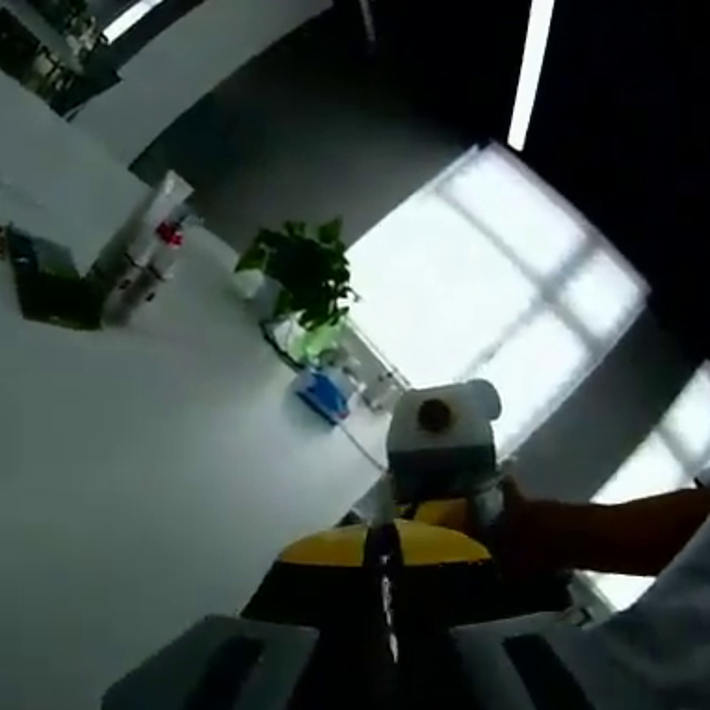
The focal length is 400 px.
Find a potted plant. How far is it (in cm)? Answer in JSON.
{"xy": [307, 264], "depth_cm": 118.3}
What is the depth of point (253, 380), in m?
0.71
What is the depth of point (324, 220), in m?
2.69
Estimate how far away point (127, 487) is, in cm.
24.9
